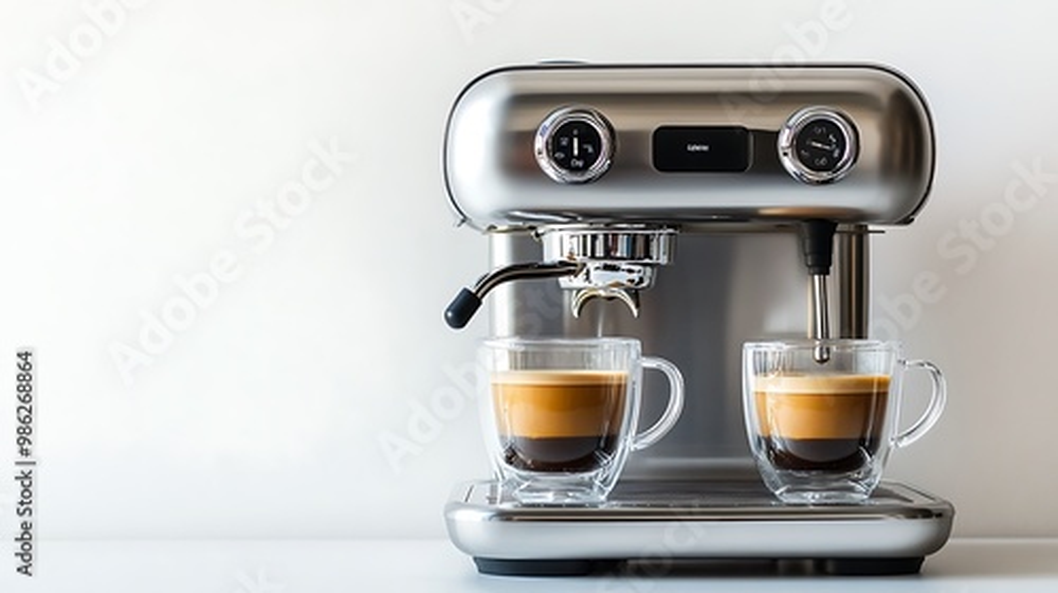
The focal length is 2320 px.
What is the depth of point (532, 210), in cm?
133.8
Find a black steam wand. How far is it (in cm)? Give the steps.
Location: (819, 276)
Edge pixels: (817, 219), (822, 363)
Apparent span = √((822 - 817)² + (363 - 219)²) = 144 px
Actual span ≈ 8.4 cm
Distance = focal length · actual span / apparent span = 2320 · 8.4 / 144 = 135.3 cm
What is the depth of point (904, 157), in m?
1.333
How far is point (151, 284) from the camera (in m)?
1.535
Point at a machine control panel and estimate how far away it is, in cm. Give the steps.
Location: (688, 145)
Edge pixels: (443, 153), (929, 145)
Apparent span = √((929 - 443)² + (153 - 145)²) = 486 px
Actual span ≈ 28.0 cm
Distance = focal length · actual span / apparent span = 2320 · 28.0 / 486 = 133.7 cm
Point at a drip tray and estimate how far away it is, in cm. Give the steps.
Location: (695, 528)
Edge pixels: (449, 528), (949, 528)
Apparent span = 949 - 449 = 500 px
Actual span ≈ 27.8 cm
Distance = focal length · actual span / apparent span = 2320 · 27.8 / 500 = 129.0 cm
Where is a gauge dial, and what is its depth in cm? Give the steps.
Location: (574, 145)
Edge pixels: (536, 155), (612, 134)
Apparent span = √((612 - 536)² + (155 - 134)²) = 79 px
Actual span ≈ 4.5 cm
Distance = focal length · actual span / apparent span = 2320 · 4.5 / 79 = 132.2 cm
